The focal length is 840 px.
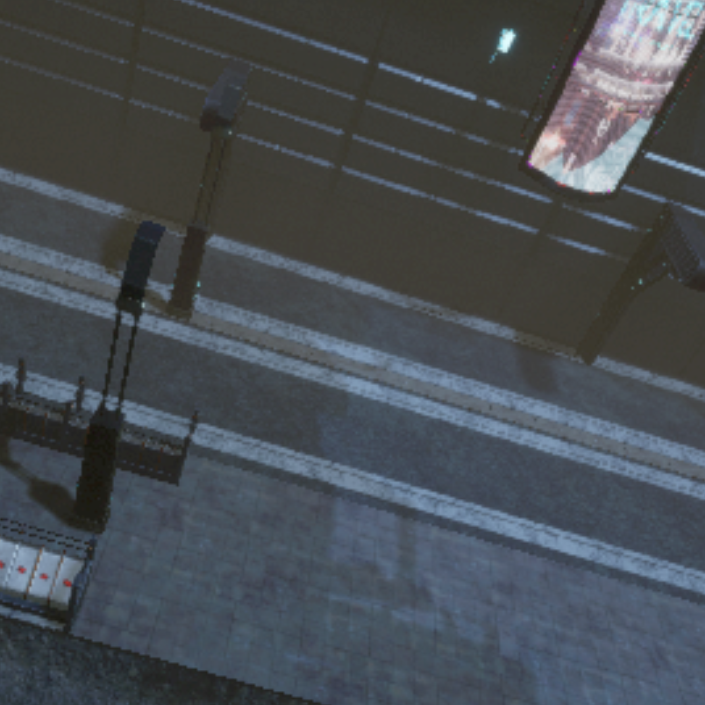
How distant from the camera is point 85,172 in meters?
24.3

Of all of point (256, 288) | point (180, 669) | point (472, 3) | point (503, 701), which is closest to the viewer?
point (180, 669)

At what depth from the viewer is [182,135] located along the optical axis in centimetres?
2347

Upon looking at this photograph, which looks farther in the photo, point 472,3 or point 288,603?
point 472,3

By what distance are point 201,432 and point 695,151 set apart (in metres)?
14.9

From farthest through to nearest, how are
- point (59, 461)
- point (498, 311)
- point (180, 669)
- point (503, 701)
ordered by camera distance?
point (498, 311)
point (59, 461)
point (503, 701)
point (180, 669)

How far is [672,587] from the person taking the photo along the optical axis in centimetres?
1869

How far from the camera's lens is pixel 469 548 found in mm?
17544

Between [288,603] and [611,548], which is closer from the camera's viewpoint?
[288,603]

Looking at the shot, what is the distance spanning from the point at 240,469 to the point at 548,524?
7103 millimetres

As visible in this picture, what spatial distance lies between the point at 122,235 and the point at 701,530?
16.8m

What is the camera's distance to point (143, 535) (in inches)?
586

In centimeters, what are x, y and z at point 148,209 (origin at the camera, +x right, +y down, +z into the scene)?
(-610, -410, 2487)

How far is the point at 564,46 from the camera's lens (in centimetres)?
2196

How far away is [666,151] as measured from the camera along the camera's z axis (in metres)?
23.7

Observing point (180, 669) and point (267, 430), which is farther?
point (267, 430)

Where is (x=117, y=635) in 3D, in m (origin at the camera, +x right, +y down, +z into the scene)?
(-3.86, 4.63, 12.99)

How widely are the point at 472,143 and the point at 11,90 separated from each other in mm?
12495

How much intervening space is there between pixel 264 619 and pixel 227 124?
10.5 metres

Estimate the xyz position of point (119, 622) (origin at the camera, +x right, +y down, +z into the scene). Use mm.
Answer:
(-3877, 4482, 13210)

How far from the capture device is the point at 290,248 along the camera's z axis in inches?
998

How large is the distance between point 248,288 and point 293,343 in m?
2.56

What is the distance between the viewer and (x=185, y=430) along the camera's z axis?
1762 cm
